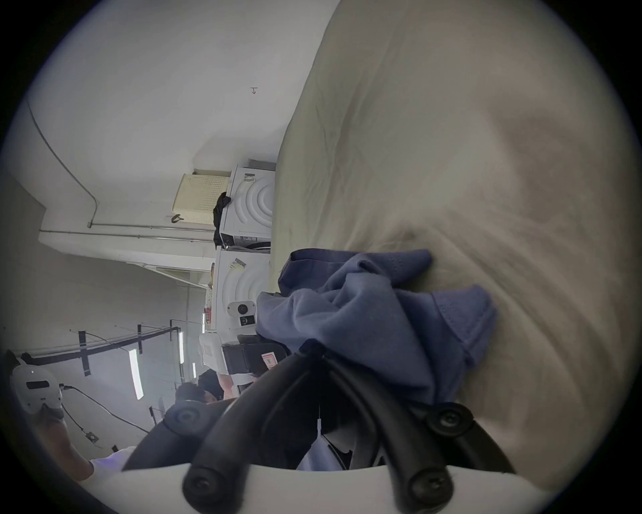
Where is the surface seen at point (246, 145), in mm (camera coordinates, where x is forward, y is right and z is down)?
(1185, -551, -825)

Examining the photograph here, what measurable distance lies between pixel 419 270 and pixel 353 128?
159mm

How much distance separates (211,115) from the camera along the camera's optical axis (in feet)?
2.830

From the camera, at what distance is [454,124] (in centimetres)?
6.3

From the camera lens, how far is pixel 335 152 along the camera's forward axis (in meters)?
0.207

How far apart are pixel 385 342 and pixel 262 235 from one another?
1.181 metres

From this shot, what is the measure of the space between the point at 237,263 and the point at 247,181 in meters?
0.602

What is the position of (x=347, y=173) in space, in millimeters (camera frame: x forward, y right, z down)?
(176, 27, -83)

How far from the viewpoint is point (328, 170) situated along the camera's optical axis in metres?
0.230

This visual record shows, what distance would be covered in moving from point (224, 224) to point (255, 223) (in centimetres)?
20.6

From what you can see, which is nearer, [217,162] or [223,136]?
[223,136]

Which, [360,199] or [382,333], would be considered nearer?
[382,333]

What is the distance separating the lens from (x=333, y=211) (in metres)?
0.205

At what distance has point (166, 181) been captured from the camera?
1.402 metres

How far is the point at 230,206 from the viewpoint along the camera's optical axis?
1141 mm

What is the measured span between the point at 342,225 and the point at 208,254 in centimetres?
204.6

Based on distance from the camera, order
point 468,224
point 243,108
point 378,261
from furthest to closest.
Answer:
point 243,108
point 378,261
point 468,224

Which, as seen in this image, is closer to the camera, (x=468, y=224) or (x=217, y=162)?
(x=468, y=224)

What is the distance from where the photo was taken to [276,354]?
0.191 metres

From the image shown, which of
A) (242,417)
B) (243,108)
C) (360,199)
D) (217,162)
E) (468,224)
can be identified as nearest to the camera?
(242,417)

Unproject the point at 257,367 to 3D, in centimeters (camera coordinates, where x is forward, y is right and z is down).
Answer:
(18.9, -7.4, 12.7)

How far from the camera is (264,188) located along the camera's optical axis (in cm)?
125.8

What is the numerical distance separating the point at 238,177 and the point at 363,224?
1.355 metres
